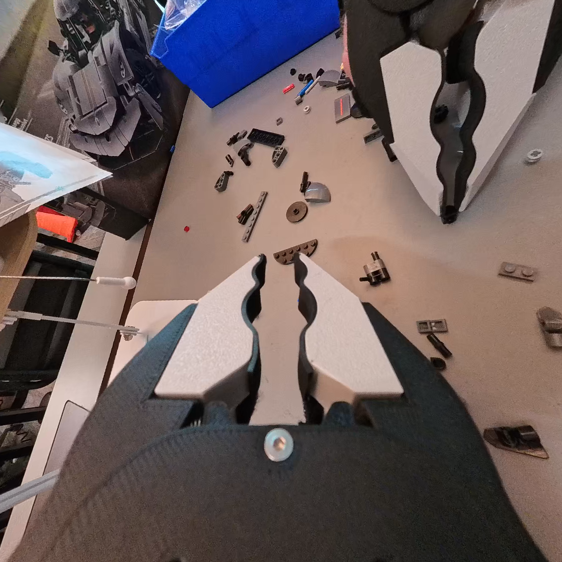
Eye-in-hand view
point (x=516, y=344) range from camera: 14 cm
point (x=375, y=291) range from camera: 19 cm
point (x=535, y=314) range from camera: 14 cm
point (x=532, y=459) range from camera: 12 cm
point (x=459, y=313) range from camera: 15 cm
point (x=217, y=439) range from camera: 5 cm
